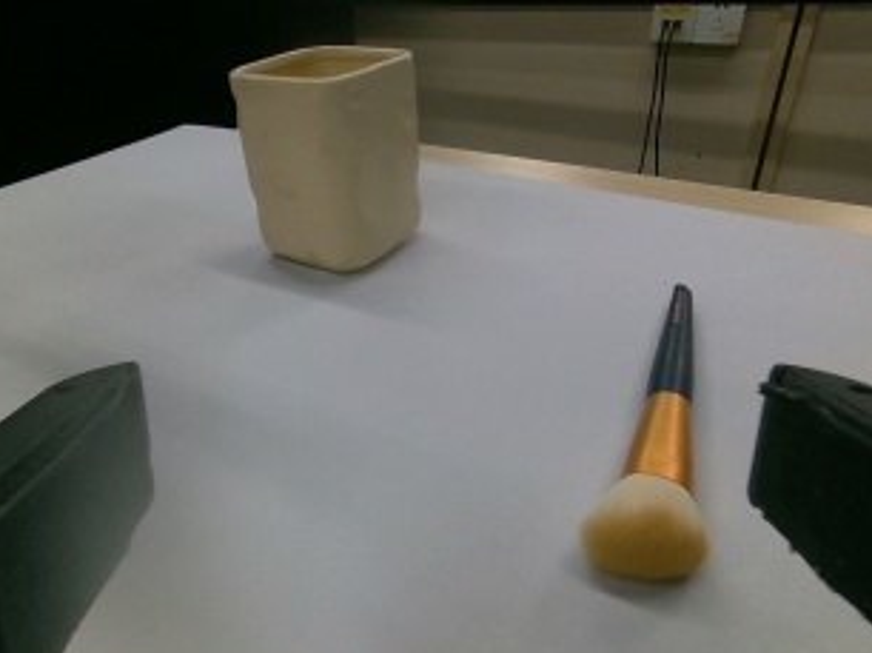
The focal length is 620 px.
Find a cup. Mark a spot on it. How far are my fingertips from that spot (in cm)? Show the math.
Where the fingertips would meet: at (441, 377), depth ≈ 11.2 cm
Cup: at (331, 152), depth ≈ 31.4 cm
Forward = object depth - fingertip depth = 31.4 - 11.2 = 20.2 cm
Right of the fingertips ≈ -4.0 cm
Down from the fingertips ≈ -10.2 cm
Straight-line distance = sqrt(forward^2 + right^2 + down^2) = sqrt(20.2^2 + (-4.0)^2 + (-10.2)^2) = 23.0 cm
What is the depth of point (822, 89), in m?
1.189
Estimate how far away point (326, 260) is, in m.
0.355
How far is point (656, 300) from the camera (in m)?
0.312
